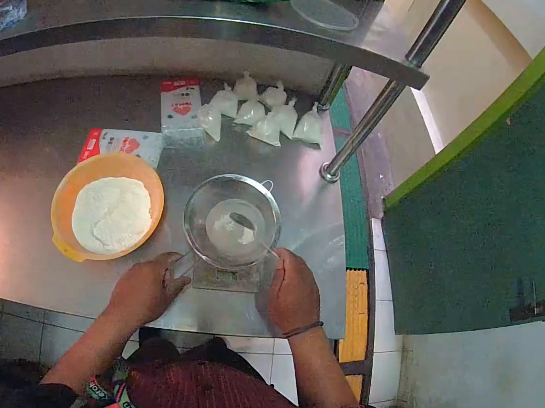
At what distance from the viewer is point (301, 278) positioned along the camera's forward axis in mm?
450

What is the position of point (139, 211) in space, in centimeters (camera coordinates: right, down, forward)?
(-28.6, 1.3, 59.9)

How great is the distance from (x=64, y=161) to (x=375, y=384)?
1.674 meters

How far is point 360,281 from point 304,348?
1.200 metres

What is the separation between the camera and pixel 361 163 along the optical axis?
183.7 cm

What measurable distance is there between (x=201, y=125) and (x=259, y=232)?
1.070 ft

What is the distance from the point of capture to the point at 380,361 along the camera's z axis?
4.440ft

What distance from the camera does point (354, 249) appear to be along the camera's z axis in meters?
1.614

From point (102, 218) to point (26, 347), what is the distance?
1.140 m

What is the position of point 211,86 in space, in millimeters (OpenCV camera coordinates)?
(-158, -332, 775)

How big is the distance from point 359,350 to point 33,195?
60.57 inches

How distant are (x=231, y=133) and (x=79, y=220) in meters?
0.425

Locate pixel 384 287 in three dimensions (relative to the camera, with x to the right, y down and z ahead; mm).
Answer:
(640, 436, 1517)

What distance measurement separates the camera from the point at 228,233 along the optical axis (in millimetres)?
555

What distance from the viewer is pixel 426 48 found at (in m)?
0.388

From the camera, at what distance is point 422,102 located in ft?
5.052

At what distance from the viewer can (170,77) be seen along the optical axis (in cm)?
72.2

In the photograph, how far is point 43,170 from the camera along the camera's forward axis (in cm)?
57.3
